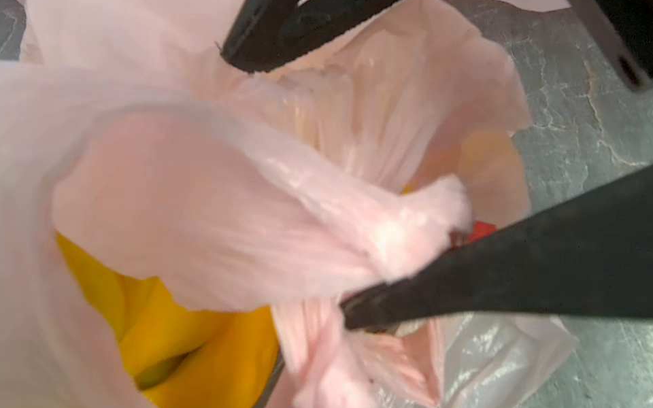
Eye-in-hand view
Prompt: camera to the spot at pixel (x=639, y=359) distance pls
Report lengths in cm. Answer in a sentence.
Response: The spot at pixel (x=639, y=359) is at a depth of 22.6cm.

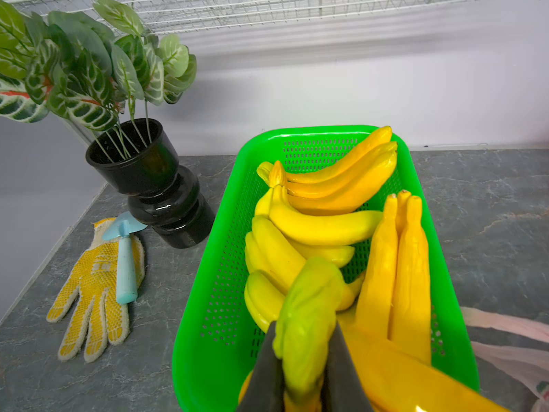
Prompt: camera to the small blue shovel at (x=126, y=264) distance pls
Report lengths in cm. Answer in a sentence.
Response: The small blue shovel at (x=126, y=264) is at a depth of 38.3cm.

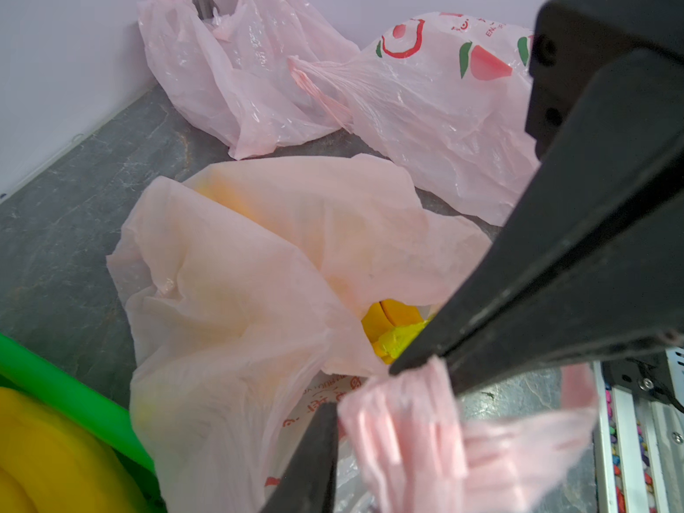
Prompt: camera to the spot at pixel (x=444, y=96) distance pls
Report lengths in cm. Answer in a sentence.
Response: The spot at pixel (x=444, y=96) is at a depth of 33.7cm.

